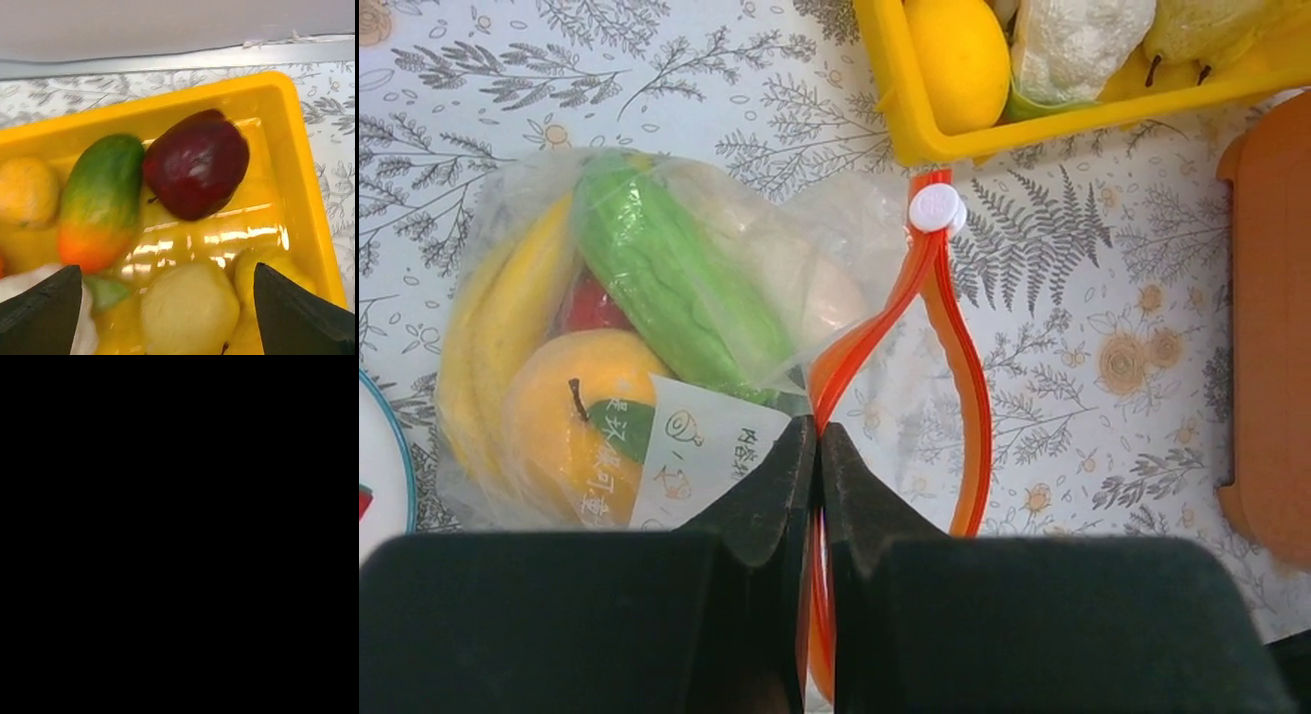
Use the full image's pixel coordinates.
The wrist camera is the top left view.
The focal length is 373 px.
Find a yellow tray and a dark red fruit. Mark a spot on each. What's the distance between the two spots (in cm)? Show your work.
Yellow tray: pixel (313, 213), depth ≈ 27.7 cm
Dark red fruit: pixel (197, 165), depth ≈ 27.7 cm
Offset across the image ≈ 9.4 cm
Depth offset = 27.7 - 27.7 = 0.0 cm
Straight-line distance = √(offset across the image² + depth offset²) = √(9.4² + 0.0²) = 9.4 cm
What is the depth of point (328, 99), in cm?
34.6
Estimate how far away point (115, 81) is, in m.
0.356
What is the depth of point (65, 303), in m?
0.126
